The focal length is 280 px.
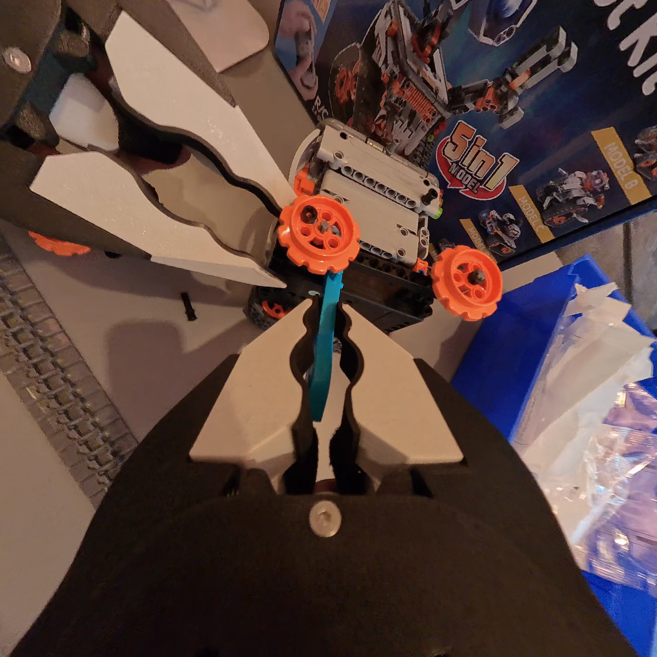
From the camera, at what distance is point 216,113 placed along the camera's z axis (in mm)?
112

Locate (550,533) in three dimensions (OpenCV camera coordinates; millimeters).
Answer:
(41, 38, 51)

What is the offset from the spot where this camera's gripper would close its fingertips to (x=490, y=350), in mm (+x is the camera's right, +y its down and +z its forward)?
(171, 39, 139)

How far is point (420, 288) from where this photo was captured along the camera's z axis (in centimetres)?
15.7

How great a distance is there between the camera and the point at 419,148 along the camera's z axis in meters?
0.23

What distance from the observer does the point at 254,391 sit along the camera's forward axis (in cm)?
8.0

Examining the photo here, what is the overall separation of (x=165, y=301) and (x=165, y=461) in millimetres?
194

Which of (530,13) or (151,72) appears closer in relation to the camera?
(151,72)

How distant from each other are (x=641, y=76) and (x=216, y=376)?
242 mm

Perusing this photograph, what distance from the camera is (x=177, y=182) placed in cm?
24.2

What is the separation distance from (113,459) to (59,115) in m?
0.20

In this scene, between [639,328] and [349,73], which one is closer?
[349,73]

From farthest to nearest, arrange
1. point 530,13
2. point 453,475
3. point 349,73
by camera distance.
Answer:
point 349,73 > point 530,13 > point 453,475

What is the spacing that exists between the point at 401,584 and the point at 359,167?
0.612 feet

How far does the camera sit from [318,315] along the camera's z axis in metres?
0.13

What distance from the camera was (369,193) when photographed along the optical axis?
0.17 metres

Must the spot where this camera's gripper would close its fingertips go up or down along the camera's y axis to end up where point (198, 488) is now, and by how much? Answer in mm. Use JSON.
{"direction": "down", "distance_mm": 48}

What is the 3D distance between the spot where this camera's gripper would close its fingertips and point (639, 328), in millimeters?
345

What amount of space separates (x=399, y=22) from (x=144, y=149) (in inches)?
8.16

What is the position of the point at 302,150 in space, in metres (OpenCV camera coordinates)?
(-0.015, -0.105, 0.162)

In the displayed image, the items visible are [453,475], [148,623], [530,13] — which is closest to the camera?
[148,623]

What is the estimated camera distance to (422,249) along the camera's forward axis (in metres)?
0.18

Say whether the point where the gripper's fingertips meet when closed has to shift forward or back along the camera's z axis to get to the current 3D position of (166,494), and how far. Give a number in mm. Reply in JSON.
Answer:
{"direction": "back", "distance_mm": 96}

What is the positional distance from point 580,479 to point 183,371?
31.4cm

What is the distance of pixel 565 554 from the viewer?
0.05 m

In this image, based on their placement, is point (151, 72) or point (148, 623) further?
point (151, 72)

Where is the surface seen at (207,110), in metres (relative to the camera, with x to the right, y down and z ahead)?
(-0.048, -0.087, 0.110)
